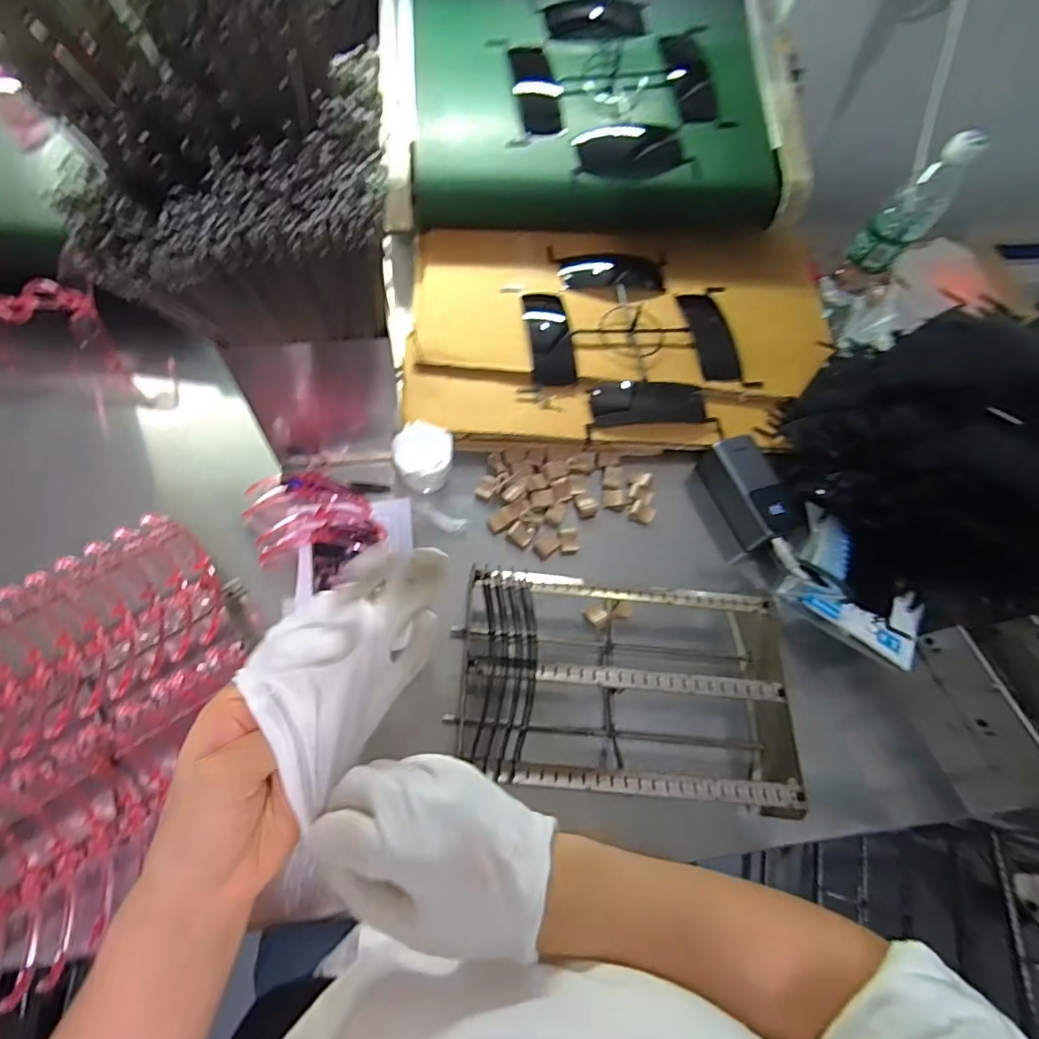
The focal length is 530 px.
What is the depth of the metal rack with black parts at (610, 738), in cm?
52.1
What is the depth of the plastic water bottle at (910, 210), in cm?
69.9
